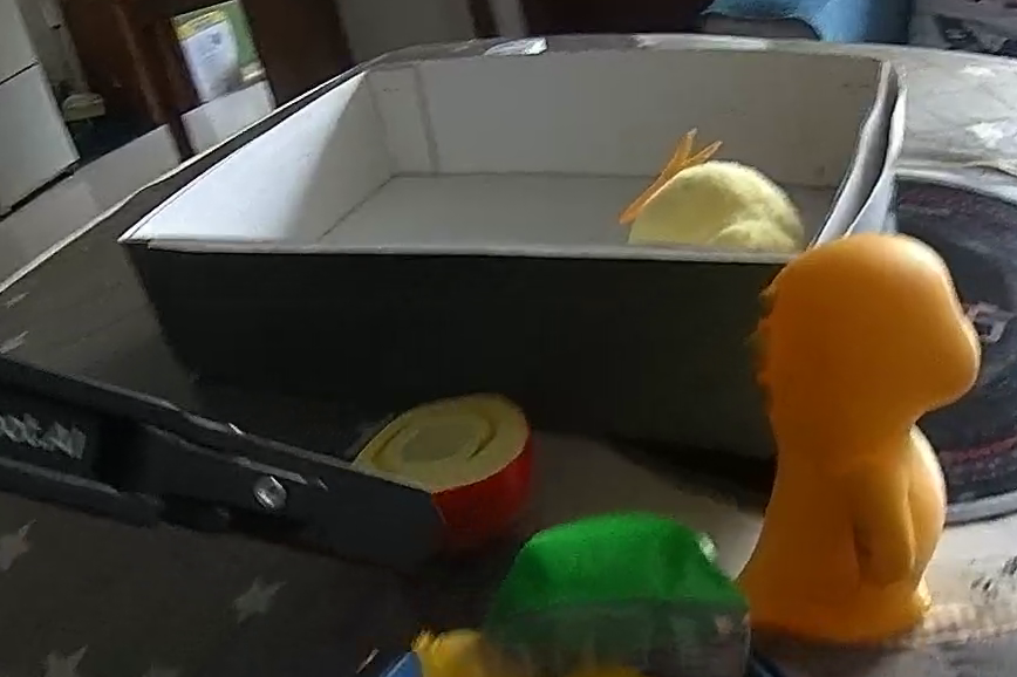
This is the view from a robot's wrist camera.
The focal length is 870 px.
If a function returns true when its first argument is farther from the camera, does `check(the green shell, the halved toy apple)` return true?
No.
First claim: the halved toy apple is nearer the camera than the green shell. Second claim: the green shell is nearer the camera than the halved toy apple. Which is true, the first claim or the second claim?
The second claim.
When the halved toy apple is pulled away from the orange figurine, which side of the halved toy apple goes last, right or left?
Right.
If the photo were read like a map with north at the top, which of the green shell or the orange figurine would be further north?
The orange figurine.
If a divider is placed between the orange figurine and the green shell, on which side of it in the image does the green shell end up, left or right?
Left.
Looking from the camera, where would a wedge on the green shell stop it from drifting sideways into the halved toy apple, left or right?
Left.
